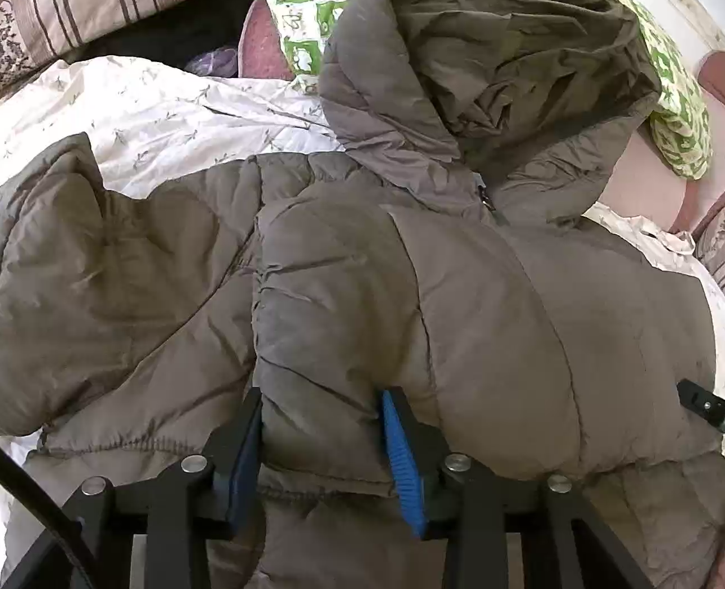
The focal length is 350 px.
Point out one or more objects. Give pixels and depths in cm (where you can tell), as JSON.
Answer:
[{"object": "striped pillow", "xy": [63, 3]}, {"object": "large brown quilted hooded jacket", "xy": [469, 280], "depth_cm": 15.2}]

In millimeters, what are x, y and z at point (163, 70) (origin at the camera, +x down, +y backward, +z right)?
(-245, -269, -204)

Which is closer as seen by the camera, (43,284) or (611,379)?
(43,284)

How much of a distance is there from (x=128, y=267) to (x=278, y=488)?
0.395 feet

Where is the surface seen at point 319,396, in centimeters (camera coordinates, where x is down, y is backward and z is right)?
(3.3, -10.7, -1.3)

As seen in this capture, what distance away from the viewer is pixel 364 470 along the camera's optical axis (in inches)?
4.22

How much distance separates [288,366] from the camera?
110 millimetres

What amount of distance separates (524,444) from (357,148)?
230mm

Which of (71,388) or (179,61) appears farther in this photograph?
(179,61)

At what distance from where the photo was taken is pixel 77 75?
0.245 meters

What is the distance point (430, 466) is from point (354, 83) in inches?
9.16

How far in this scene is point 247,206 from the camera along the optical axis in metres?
0.196

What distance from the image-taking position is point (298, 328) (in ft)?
0.376

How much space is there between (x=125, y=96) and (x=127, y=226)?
0.237 meters

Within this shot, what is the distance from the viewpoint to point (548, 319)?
0.518 feet

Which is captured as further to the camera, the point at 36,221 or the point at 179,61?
the point at 179,61

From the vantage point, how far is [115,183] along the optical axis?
21.3cm

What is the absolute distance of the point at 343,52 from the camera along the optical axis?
19.1 centimetres
